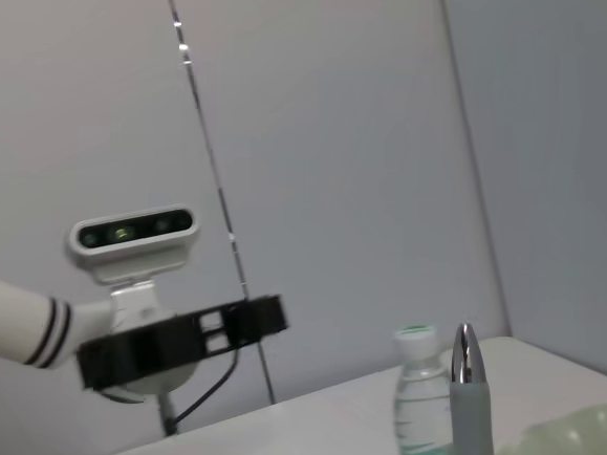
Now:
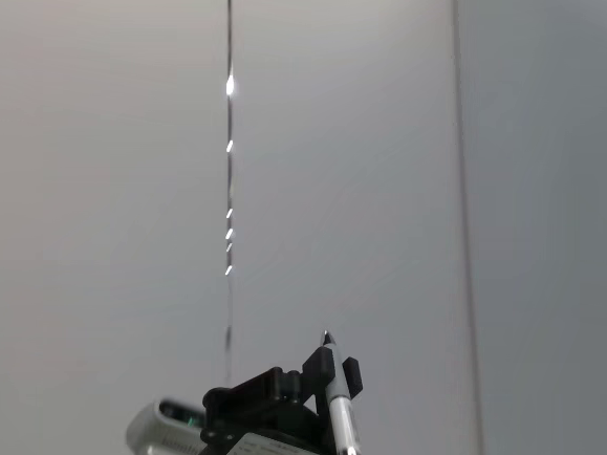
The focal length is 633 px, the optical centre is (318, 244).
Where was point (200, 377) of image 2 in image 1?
[189, 182]
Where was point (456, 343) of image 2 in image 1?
[443, 97]
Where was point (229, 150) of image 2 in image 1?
out of view
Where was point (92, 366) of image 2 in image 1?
[77, 190]
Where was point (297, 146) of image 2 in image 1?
out of view
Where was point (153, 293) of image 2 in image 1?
[116, 104]
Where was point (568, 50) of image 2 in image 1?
out of view
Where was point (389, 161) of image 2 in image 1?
out of view
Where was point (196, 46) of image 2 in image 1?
out of view
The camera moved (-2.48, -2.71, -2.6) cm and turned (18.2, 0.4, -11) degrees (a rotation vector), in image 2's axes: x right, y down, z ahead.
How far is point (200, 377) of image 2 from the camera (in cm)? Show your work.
Same point in image 1: (189, 182)
Lens distortion: small
Without the rotation = (189, 182) rotated by (-18.2, -0.4, 11) degrees = (177, 360)
Parallax in x = 177 - 200 = -23 px
Pixels from centre = 177 - 318 = -141 px
Depth = (focal length * move right - pixels from centre * move ahead) / parallax = (633 * (-2.48) - (-141) * (-2.6)) / (-23) = (-1569.84 - 366.6) / (-23) = -1936.44 / (-23) = 84.2 cm
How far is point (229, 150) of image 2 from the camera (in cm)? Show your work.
Same point in image 1: out of view, so can't triangulate
Depth by eye ~ 89.3 cm
